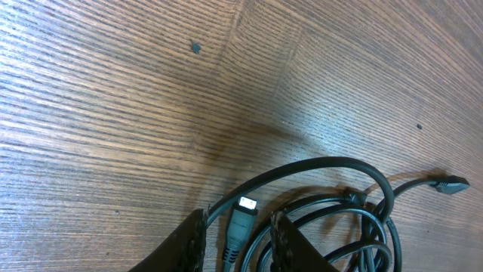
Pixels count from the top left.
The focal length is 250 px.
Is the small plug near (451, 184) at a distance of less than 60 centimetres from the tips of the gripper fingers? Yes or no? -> yes
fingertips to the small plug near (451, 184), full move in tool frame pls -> right by 20.6 centimetres, down by 7.5 centimetres and forward by 12.3 centimetres
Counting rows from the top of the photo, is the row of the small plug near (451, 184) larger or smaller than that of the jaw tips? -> smaller
